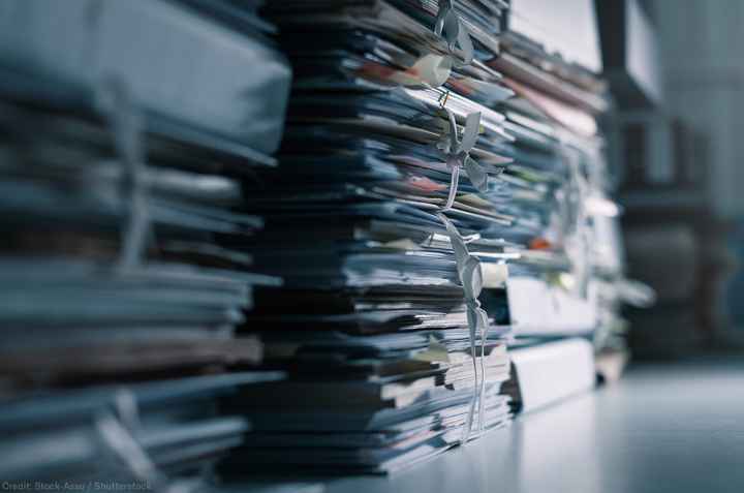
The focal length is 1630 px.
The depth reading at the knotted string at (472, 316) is 1.50 m.
